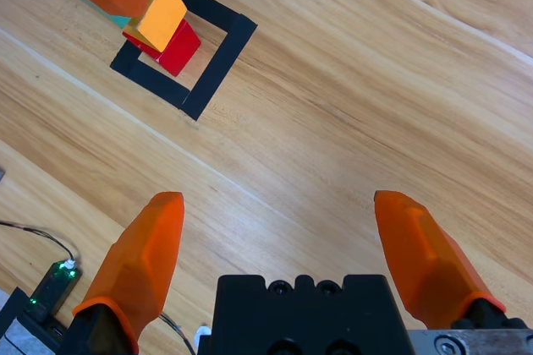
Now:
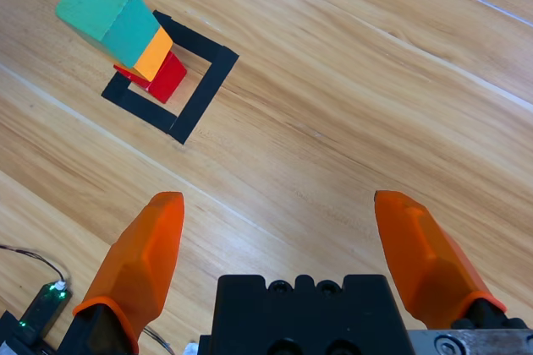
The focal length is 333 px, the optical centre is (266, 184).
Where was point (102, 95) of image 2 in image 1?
[111, 66]
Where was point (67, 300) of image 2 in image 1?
[77, 279]
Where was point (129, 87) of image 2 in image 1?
[140, 58]
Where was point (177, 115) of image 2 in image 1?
[190, 89]
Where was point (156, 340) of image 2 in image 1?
[166, 322]
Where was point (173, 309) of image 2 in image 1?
[185, 292]
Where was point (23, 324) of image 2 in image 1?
[33, 301]
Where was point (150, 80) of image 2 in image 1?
[161, 51]
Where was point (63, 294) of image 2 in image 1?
[72, 273]
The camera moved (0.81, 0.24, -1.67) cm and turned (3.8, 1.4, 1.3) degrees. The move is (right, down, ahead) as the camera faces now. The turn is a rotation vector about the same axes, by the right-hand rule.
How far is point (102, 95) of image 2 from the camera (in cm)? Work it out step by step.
Match in image 1: (111, 66)
Lens distortion: small
Corrected for the turn = (111, 66) rotated by (-3.8, -1.4, -1.3) degrees = (102, 93)
Parallax in y = 93 - 95 = -2 px, too small to triangulate
Depth by eye ≈ 33.0 cm
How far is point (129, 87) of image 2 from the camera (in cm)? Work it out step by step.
Match in image 1: (140, 58)
Lens distortion: small
Corrected for the turn = (140, 58) rotated by (-3.8, -1.4, -1.3) degrees = (131, 85)
Parallax in x = 131 - 129 = 2 px, too small to triangulate
Depth by eye ≈ 32.8 cm
